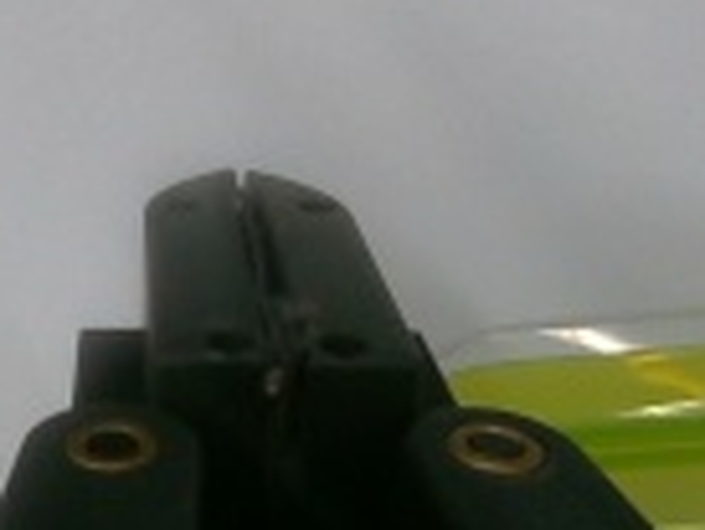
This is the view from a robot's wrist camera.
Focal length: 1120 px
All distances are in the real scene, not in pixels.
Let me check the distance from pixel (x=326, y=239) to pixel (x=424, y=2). 0.100 meters
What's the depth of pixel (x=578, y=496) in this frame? 0.073 meters
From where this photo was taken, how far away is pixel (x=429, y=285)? 0.174 meters
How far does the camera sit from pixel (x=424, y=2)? 0.194 meters
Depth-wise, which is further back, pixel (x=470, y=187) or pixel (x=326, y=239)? pixel (x=470, y=187)
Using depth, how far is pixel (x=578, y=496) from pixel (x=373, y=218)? 0.109 meters
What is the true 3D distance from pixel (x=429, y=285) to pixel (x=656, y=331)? 0.032 meters
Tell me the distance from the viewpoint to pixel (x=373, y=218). 0.179 meters
